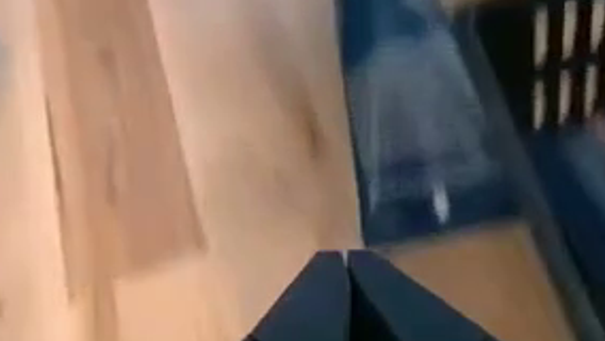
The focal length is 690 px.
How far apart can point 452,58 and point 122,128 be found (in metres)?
0.109

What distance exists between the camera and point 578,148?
18.3 cm

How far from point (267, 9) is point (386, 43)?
0.060 m

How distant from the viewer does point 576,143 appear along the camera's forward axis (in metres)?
0.184

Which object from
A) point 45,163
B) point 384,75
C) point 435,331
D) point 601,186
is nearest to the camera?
point 435,331

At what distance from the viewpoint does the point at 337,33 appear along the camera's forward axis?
21.1 centimetres

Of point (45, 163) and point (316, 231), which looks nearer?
point (316, 231)

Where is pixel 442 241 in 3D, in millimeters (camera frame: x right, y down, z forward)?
(38, 19, 188)

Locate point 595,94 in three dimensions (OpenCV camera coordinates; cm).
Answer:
(7.7, -2.0, 18.2)

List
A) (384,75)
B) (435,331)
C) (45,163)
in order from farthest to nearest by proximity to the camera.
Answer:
1. (45,163)
2. (384,75)
3. (435,331)

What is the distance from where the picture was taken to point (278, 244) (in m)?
0.198

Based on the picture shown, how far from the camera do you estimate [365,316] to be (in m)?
0.085

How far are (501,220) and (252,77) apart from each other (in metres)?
0.092

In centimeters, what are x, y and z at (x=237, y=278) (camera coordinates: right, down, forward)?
(-1.8, 3.0, 19.5)

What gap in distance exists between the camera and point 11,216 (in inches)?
8.70

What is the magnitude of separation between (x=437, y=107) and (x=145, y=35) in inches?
4.45

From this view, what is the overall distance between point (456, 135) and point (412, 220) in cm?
2.6

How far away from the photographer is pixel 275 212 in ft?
0.665

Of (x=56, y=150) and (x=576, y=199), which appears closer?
(x=576, y=199)

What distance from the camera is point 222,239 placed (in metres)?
0.202

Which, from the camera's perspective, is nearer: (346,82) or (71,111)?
(346,82)

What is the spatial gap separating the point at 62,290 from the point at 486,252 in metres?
0.122

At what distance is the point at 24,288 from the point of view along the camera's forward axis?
20.8cm
